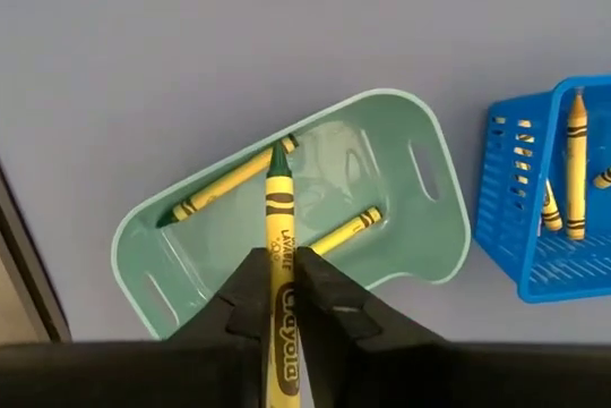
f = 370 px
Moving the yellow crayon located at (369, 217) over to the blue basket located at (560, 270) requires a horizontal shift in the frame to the right.
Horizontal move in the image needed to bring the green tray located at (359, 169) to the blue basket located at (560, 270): right.
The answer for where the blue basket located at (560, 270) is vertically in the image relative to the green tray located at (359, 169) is down.
